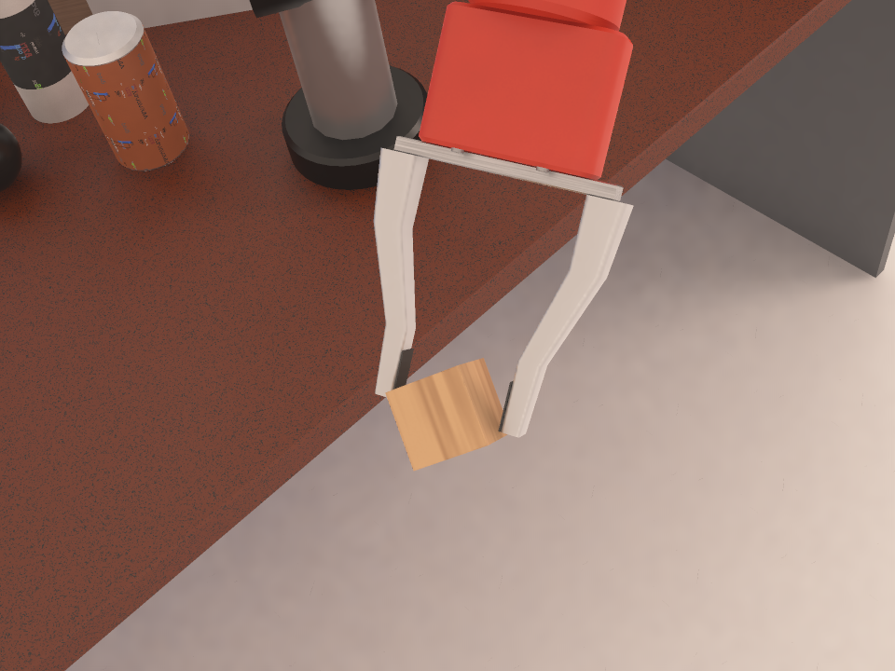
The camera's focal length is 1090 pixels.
[request] Is it the block near [447, 414] or point [364, 136] that's farther from the camera? Format: JSON
[reply] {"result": "point [364, 136]"}
[request] Is it point [876, 509] or point [475, 271] that's farther from the camera? Format: JSON
[reply] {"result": "point [876, 509]"}
[request] Where along the depth axis is the can near [126, 89], counting from the camera, in metres? Format: JSON
[reply] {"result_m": 0.863}
[request] Guess how far point [7, 180] is from the lens. [metres] Format: JSON
[reply] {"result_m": 0.920}
